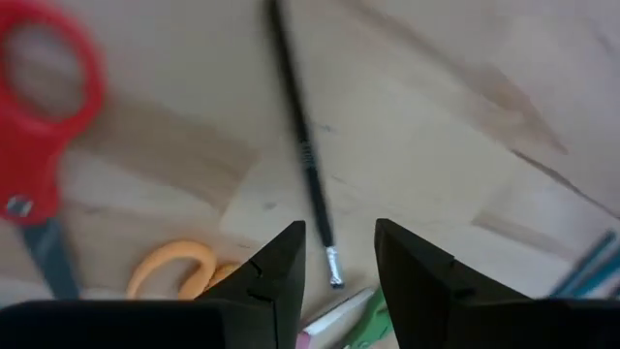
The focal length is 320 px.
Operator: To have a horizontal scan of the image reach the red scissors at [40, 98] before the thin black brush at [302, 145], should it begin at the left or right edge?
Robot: Left
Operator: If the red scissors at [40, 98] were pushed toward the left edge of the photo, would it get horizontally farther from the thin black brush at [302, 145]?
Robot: Yes
